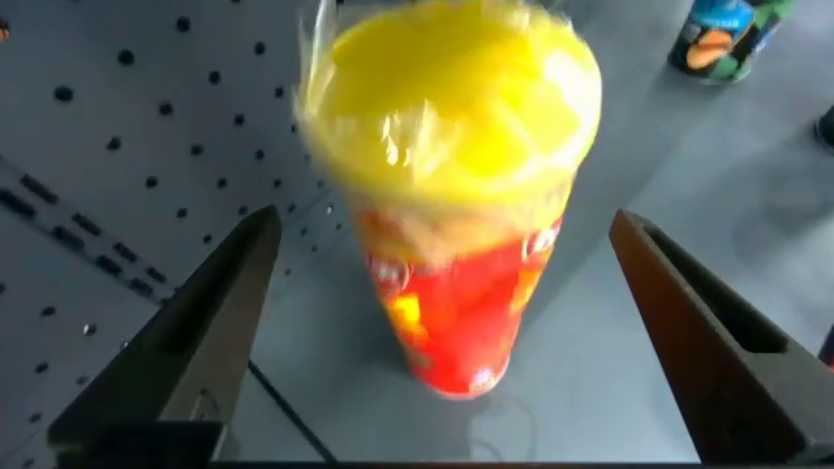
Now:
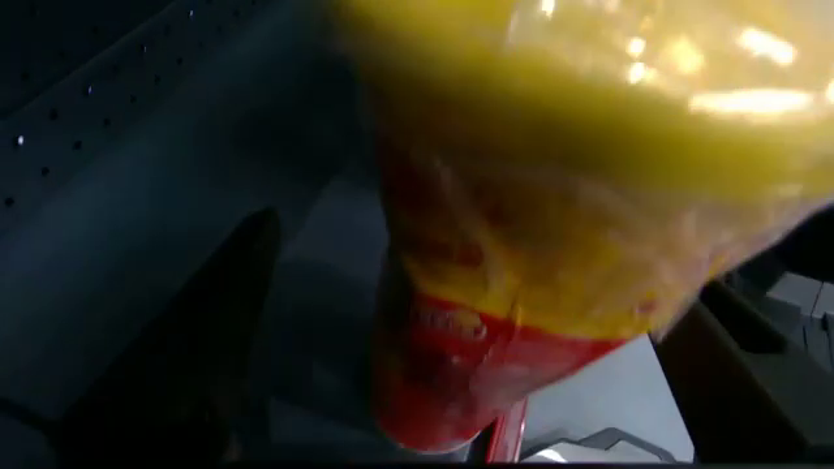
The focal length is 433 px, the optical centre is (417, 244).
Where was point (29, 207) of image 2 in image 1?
[323, 255]
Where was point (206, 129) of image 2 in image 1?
hidden
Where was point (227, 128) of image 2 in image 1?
hidden
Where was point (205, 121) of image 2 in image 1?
hidden
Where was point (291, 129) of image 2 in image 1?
hidden
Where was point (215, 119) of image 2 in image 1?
hidden
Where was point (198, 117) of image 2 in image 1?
hidden
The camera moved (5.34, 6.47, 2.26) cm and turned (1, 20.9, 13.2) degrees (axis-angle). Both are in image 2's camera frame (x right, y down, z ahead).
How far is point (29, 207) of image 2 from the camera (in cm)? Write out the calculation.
Same point in image 1: (323, 255)
Lens distortion: small
Without the rotation = (323, 255) rotated by (-1, -20.9, -13.2) degrees = (143, 310)
Shift in x = 143 - 29 = 114 px
Pixels from centre = 143 - 417 = -274 px
Depth = (focal length · move right - pixels from centre · move ahead) / shift = (433 · 5.34 - (-274) · 2.26) / 114 = (2312.22 - (-619.24)) / 114 = 2931.46 / 114 = 25.7 cm
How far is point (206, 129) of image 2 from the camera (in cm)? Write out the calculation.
Same point in image 1: hidden, so can't triangulate
Depth ≈ 30.7 cm
